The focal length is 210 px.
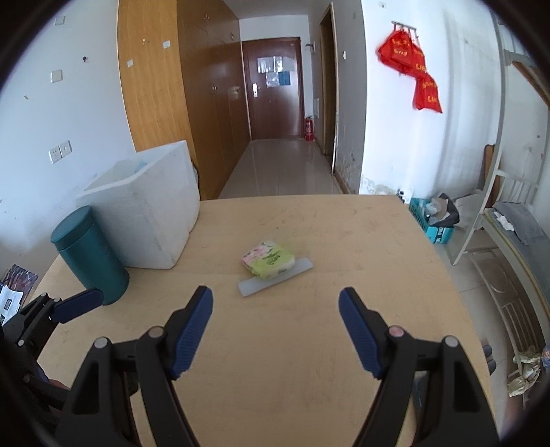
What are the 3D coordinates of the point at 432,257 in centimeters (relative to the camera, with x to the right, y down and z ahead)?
(26.8, 3.9, 28.6)

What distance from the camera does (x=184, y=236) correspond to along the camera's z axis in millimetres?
354

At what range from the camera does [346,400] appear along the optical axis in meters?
0.153

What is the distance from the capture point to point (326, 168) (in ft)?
8.036

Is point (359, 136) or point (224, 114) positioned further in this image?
point (224, 114)

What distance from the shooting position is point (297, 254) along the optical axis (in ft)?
1.056

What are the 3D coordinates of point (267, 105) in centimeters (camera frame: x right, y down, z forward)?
(-14.5, -233.1, 330.1)

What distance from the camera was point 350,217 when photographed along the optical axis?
39.0cm

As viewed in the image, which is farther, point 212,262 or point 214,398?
point 212,262

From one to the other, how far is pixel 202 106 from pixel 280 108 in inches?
89.02

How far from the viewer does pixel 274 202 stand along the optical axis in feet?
1.478

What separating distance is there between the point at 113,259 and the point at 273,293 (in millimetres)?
262

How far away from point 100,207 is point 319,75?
10.392ft

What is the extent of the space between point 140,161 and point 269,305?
1.234ft

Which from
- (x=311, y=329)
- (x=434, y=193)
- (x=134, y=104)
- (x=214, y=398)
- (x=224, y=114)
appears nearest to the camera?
(x=214, y=398)

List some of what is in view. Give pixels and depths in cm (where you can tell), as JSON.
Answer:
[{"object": "wooden table", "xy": [343, 240], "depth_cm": 33.9}, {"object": "white foam box", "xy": [151, 220], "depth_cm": 26.0}, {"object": "flat pale translucent strip", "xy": [275, 279], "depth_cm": 28.6}, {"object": "teal lidded canister", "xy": [91, 256]}]

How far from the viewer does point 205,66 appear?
1.421 m

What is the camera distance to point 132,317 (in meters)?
0.239
